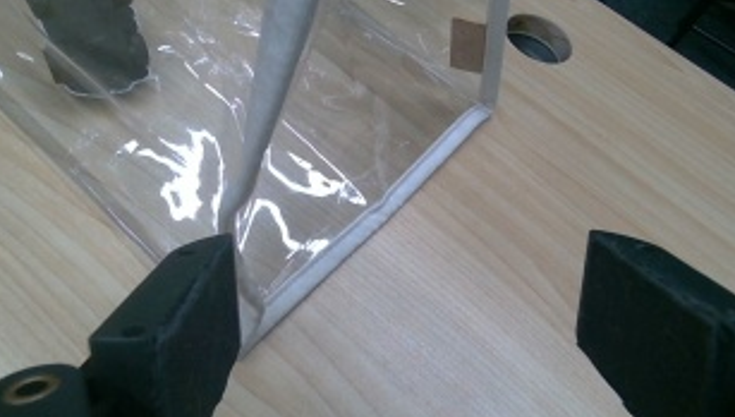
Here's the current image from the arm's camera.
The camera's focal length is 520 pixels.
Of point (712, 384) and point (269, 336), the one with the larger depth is point (269, 336).
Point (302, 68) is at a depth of 29.4 centimeters.
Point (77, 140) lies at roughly 24.0 centimeters from the camera.
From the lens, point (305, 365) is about 20.8 centimeters away.
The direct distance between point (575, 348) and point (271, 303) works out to 14.0 centimeters.
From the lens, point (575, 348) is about 23.8 centimeters away.
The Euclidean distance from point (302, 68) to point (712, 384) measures 26.3 centimeters.
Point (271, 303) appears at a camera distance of 21.3 centimeters.
